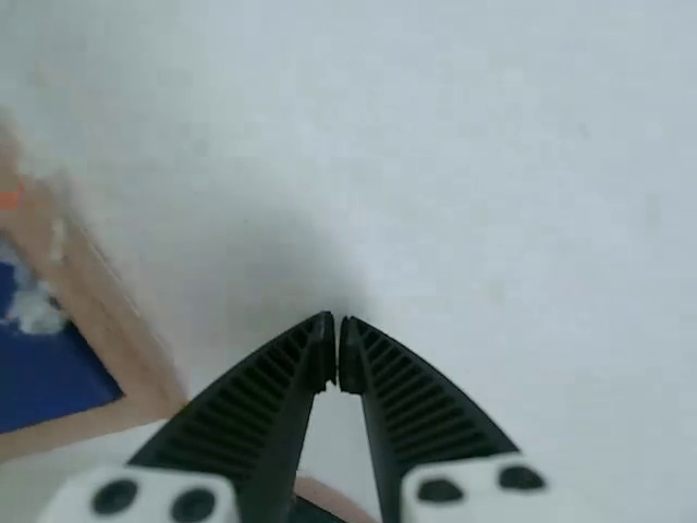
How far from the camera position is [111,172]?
115mm

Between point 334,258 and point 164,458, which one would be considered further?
point 334,258

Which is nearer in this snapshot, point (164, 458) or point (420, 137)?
point (164, 458)

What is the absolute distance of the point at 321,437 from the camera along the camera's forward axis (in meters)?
0.154

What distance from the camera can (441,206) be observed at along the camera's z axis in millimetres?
117

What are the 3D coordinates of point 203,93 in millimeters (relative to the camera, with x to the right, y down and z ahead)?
(-34, -36, 106)

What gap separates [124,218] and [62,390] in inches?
1.95

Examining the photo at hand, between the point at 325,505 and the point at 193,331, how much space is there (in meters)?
0.079

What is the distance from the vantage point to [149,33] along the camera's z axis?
0.100m

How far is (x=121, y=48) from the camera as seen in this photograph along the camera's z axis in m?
0.101

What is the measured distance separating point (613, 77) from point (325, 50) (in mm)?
61

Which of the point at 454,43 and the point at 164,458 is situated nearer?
the point at 164,458

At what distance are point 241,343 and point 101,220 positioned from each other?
0.047m

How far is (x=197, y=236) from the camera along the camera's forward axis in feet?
0.400

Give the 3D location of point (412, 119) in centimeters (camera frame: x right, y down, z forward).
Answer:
(1.1, -3.2, 11.0)

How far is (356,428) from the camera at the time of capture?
15.2cm

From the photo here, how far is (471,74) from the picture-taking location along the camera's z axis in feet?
0.347

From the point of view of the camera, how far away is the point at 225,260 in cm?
12.5

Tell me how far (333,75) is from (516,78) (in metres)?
0.039

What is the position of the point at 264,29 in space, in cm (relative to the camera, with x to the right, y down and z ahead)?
(-2.0, -4.8, 10.1)

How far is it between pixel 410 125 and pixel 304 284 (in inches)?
1.89
